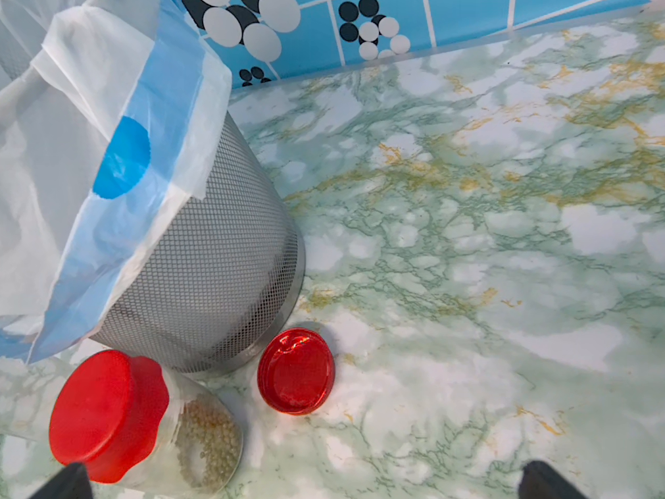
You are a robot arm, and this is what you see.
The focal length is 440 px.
[request] If a right-to-left scan line sweeps across the photo, does it pass the gripper before or after the jar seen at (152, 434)?
[reply] before
[request] If this photo were printed and then turned round through a full circle, which side would the jar be on, right or left?
[reply] left
[request] To hide the red lid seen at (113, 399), which half of the photo should you cover, the left or right?
[reply] left
